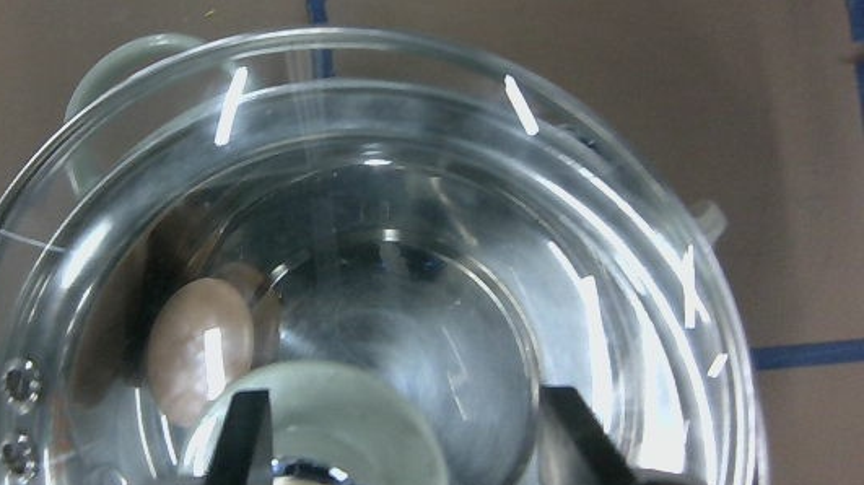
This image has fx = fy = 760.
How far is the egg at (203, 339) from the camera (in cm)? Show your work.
Physical span: about 5.0 cm
Edges: (152, 391), (245, 298)
Span in pixels = sqrt((245 - 152)^2 + (391 - 298)^2) = 132 px
Depth = focal length * physical span / span in pixels = 760 * 5.0 / 132 = 28.8 cm
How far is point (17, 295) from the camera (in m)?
0.25
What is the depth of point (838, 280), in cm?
33.4
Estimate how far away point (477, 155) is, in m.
0.24
